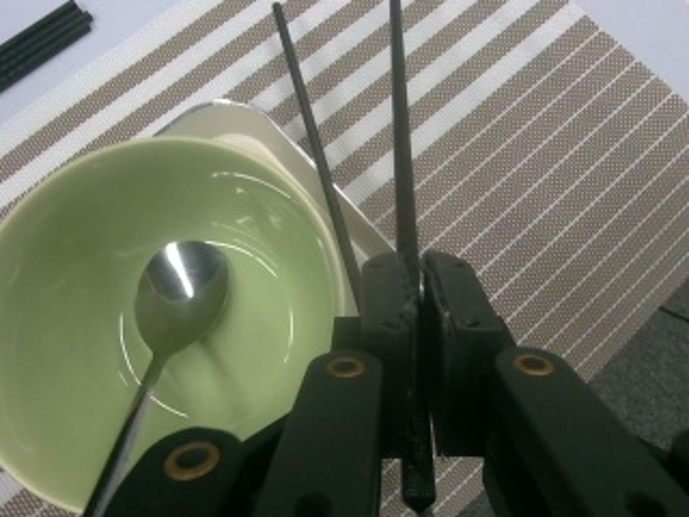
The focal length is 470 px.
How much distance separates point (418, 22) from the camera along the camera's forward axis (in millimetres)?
249

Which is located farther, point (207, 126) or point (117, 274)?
point (207, 126)

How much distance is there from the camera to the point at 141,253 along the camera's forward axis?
20.5cm

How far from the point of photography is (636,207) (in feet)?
0.750

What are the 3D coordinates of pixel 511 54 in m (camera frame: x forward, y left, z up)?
(0.243, -0.089, 0.108)

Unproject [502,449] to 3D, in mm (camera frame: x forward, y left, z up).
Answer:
(69, -24, -29)

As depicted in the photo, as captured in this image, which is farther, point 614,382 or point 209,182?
point 614,382

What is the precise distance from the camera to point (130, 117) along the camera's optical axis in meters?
0.243

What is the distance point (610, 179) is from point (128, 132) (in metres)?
0.244

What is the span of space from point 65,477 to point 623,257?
0.251m

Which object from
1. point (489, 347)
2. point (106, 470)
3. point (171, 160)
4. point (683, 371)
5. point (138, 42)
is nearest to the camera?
point (489, 347)

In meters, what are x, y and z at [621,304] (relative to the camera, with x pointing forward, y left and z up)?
(0.234, -0.143, -0.024)

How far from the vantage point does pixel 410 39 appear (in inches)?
9.72

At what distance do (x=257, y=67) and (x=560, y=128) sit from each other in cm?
16.0

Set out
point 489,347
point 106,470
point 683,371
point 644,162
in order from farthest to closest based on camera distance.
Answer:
1. point 683,371
2. point 644,162
3. point 106,470
4. point 489,347

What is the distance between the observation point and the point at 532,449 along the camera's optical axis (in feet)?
0.184

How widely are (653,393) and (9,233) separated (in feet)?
3.249

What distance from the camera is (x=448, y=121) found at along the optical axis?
23.6 centimetres

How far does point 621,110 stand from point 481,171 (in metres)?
0.083

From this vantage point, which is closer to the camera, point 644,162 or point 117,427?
point 117,427

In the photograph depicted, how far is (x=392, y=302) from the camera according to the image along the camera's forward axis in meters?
0.085

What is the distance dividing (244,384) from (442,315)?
0.460ft

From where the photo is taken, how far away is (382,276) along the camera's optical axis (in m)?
0.095
